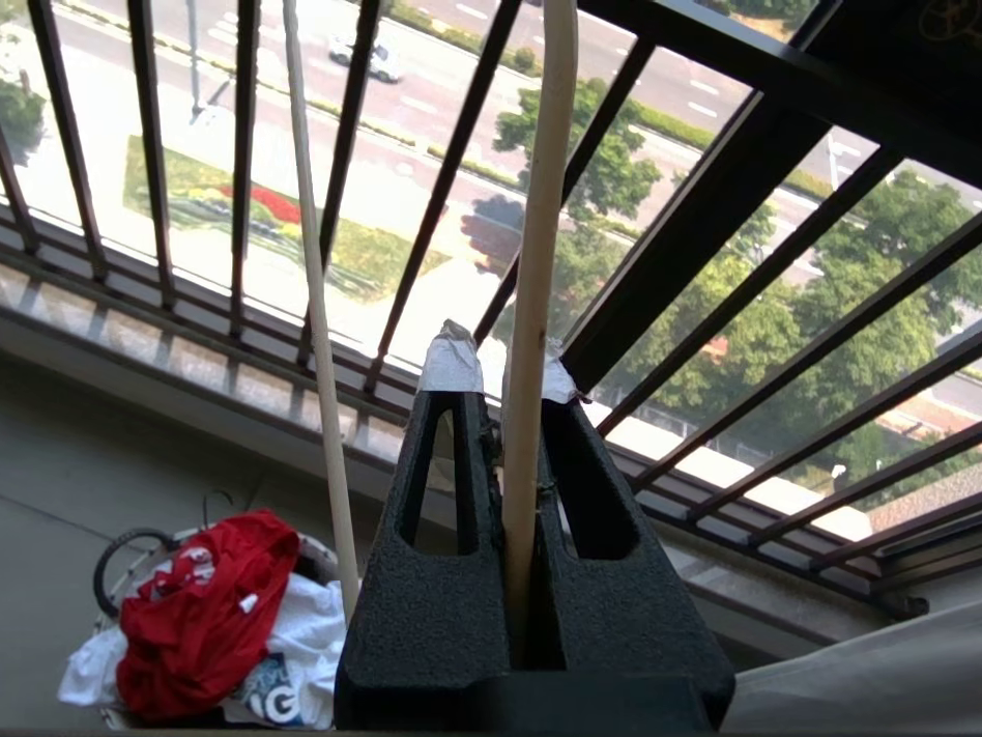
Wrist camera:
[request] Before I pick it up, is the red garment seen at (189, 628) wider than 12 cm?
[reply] yes
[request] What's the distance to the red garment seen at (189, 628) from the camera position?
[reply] 83.6 cm
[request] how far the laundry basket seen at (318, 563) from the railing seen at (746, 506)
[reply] 76.4 cm
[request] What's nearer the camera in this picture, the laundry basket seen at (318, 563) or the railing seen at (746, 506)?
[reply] the laundry basket
